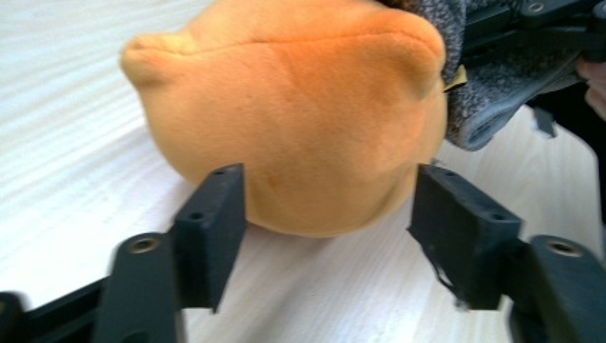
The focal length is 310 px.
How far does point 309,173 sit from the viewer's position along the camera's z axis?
0.375 ft

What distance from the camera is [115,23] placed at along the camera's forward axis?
241 mm

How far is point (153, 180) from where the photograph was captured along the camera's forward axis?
0.17m

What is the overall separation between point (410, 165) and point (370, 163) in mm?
14

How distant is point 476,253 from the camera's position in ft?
0.23

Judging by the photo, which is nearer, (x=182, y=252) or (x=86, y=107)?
(x=182, y=252)

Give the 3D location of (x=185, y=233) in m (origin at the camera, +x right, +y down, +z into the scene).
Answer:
(-0.026, 0.014, 0.068)

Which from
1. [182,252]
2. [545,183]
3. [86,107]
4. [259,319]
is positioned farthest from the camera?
[545,183]

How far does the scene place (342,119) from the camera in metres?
0.10

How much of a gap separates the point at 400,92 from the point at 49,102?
19.8 cm

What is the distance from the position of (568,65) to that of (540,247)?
0.353 feet

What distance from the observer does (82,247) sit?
139 millimetres

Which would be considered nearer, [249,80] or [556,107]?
[249,80]

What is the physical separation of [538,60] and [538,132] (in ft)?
0.82

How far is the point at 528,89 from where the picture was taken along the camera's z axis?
0.14m

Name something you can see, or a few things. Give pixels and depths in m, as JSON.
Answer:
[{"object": "orange plush toy", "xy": [286, 113], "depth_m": 0.108}]

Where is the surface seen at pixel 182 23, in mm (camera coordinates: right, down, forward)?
(-105, -129, 268)

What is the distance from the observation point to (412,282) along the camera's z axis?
0.18 m
